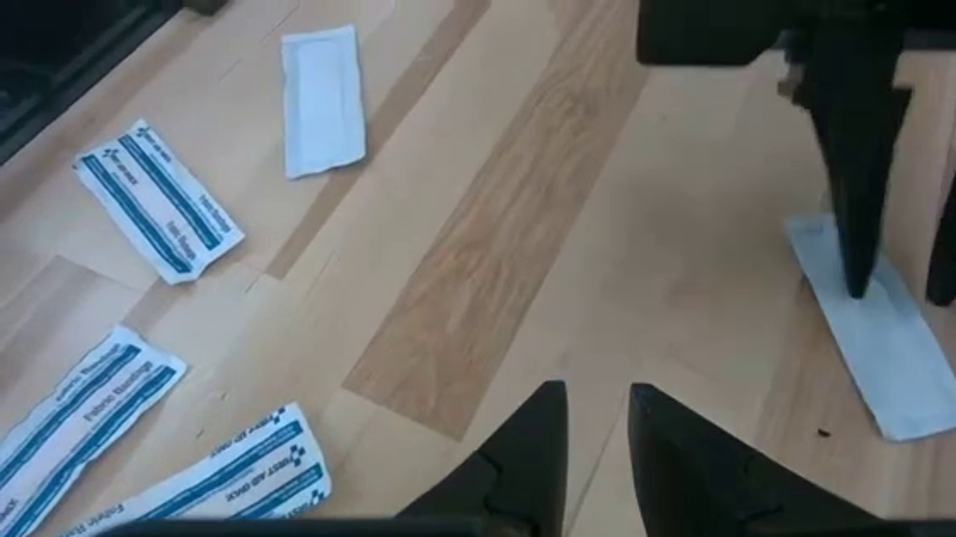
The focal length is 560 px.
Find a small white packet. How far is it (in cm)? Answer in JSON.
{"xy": [176, 224], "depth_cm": 21.7}
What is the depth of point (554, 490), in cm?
7.6
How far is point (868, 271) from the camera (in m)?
0.184
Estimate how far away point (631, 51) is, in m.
0.260
